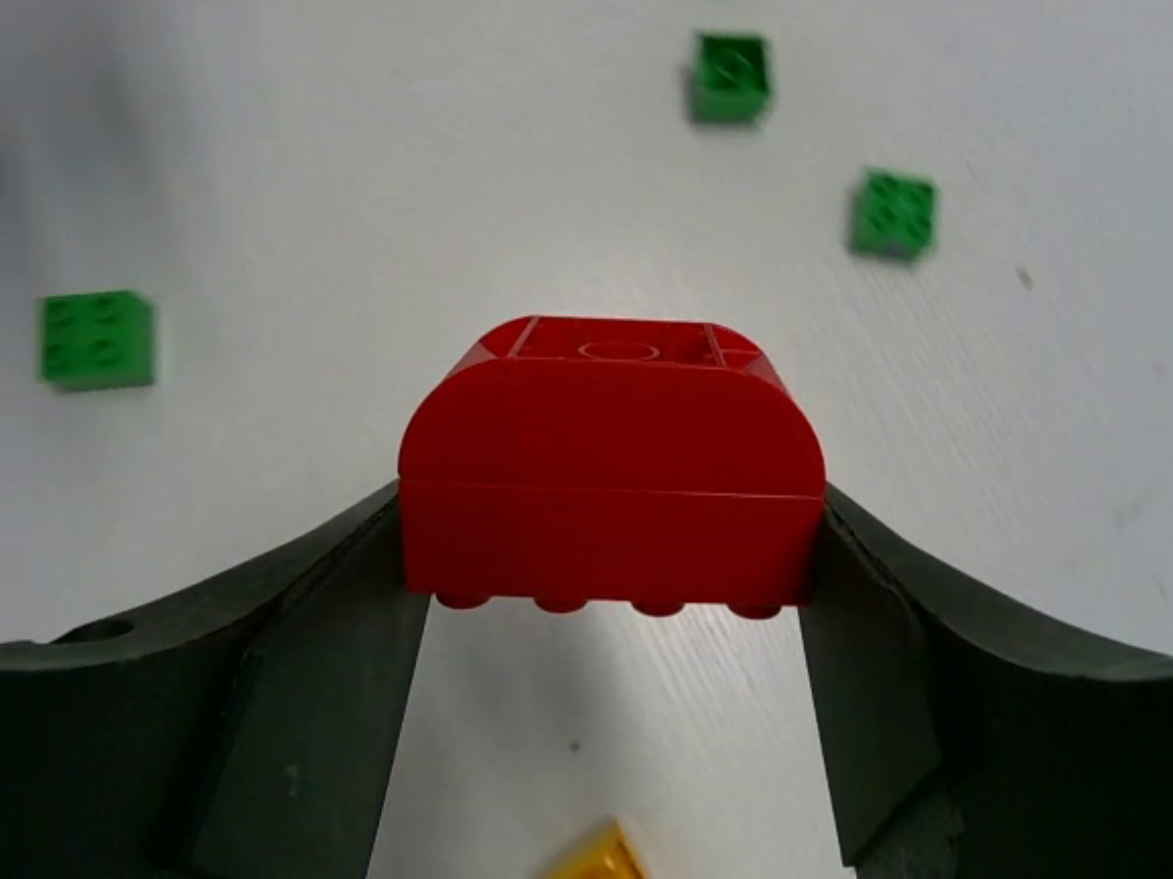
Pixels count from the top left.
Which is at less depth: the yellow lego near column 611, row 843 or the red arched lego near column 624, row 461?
the red arched lego
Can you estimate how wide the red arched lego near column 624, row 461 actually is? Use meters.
0.062 m
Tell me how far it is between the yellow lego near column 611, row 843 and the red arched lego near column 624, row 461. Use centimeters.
21.0 cm
